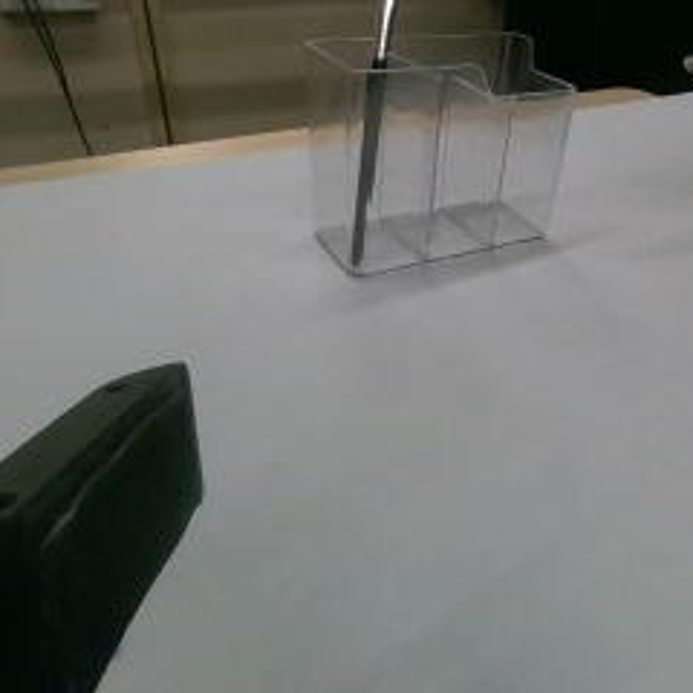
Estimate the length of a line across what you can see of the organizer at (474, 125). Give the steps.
Real span: about 13.2 cm
Edges: (313, 157), (564, 148)
Span in pixels = sqrt((564 - 313)^2 + (157 - 148)^2) = 251 px
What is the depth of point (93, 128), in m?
1.340
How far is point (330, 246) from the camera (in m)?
0.333
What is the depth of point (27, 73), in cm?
121.1
